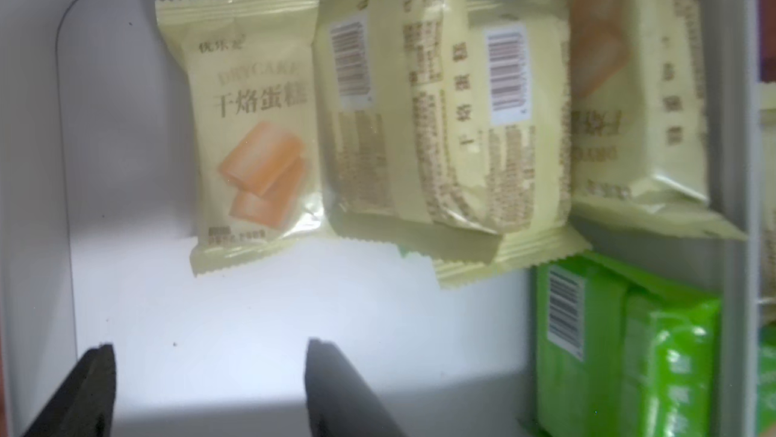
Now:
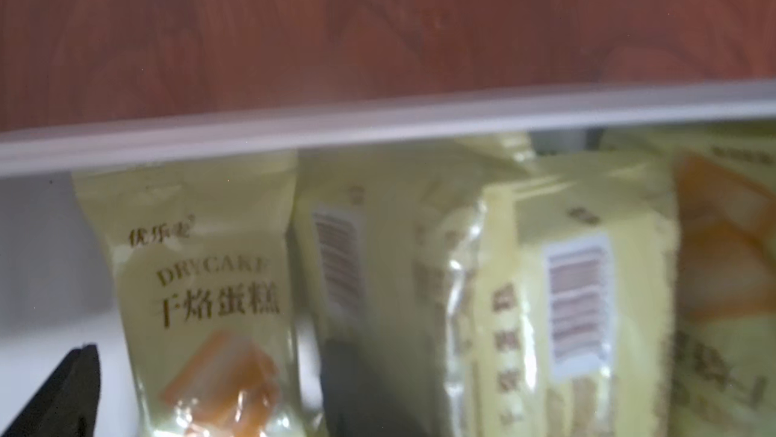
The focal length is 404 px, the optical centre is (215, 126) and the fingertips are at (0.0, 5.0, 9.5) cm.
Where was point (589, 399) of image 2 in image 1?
[517, 143]
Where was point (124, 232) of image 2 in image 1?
[195, 44]
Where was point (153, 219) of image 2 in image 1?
[216, 36]
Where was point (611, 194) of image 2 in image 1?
[528, 8]
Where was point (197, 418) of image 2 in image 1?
[244, 188]
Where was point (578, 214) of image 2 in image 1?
[506, 16]
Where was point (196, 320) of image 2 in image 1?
[244, 113]
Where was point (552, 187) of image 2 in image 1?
[490, 5]
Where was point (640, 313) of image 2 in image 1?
[547, 84]
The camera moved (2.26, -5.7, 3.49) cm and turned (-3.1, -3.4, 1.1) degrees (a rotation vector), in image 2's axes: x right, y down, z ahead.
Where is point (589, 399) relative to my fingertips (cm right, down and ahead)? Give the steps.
Match in image 1: (517, 143)
Lens distortion: small
Without the rotation = (517, 143) rotated by (3.1, 3.4, -1.1) degrees = (556, 115)
Parallax in y = 115 - 399 = -284 px
Pixels from centre = 115 - 126 = -11 px
Depth = (focal length * move down - pixels from centre * move ahead) / parallax = (404 * (-5.7) - (-11) * 3.49) / (-284) = (-2302.8 - (-38.39)) / (-284) = -2264.41 / (-284) = 8.0 cm
Right of the camera: about 7.4 cm
Down from the camera: about 5.0 cm
Offset = (right, down, depth) - fingertips = (7.4, 5.0, 8.0) - (0.0, 5.0, 9.5) = (7.4, 0.0, -1.5) cm
Between the fingers? no
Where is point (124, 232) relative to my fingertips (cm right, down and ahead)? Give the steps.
Match in image 1: (195, 44)
Lens distortion: small
Without the rotation = (195, 44) rotated by (3.1, 3.4, -1.1) degrees = (217, 21)
Parallax in y = 21 - 232 = -211 px
Pixels from centre = 21 - 126 = -105 px
Depth = (focal length * move down - pixels from centre * move ahead) / parallax = (404 * (-5.7) - (-105) * 3.49) / (-211) = (-2302.8 - (-366.45)) / (-211) = -1936.35 / (-211) = 9.2 cm
Right of the camera = (x - centre x) * depth / focal length = (124 - 215) * 9.2 / 404 = -2.1 cm
Down from the camera = (y - centre y) * depth / focal length = (232 - 126) * 9.2 / 404 = 2.4 cm
Offset = (right, down, depth) - fingertips = (-2.1, 2.4, 9.2) - (0.0, 5.0, 9.5) = (-2.1, -2.6, -0.3) cm
Between the fingers? no
